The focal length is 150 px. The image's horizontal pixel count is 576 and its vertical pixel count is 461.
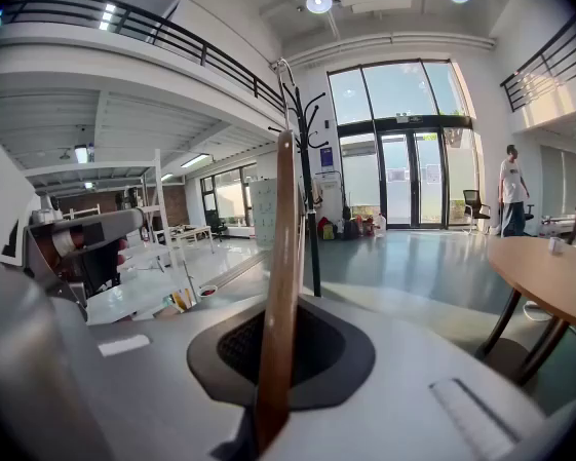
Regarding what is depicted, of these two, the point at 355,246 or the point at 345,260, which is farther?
the point at 355,246

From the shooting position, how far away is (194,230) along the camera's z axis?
10.786 ft

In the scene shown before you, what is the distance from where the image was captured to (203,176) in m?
4.874

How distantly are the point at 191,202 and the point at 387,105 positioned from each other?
6.605 meters

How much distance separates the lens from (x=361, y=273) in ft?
5.881

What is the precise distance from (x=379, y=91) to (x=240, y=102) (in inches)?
123.32

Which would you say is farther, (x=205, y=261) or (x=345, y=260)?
(x=205, y=261)

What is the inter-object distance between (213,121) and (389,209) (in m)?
4.023

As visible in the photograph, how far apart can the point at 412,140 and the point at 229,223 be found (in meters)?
5.660

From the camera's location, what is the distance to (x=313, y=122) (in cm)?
309.8

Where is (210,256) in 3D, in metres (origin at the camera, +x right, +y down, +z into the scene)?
(-1.842, 0.633, 3.514)

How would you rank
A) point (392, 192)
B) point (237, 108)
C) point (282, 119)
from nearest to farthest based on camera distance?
point (237, 108)
point (282, 119)
point (392, 192)

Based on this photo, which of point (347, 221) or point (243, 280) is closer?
point (243, 280)

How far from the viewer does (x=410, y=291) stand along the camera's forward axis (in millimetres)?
1293

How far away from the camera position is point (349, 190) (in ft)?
11.165

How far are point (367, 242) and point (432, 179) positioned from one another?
2.162 meters

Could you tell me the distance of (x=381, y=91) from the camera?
2.398 meters

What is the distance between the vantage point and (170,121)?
1771 millimetres

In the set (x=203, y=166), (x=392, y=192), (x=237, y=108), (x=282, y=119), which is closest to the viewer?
(x=237, y=108)

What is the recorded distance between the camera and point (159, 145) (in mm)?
2373

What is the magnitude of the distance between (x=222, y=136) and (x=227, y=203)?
2538 millimetres

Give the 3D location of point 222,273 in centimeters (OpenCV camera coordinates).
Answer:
(-108.2, 72.2, 243.9)

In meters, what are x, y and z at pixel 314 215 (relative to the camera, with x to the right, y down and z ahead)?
(0.151, -0.087, 0.867)
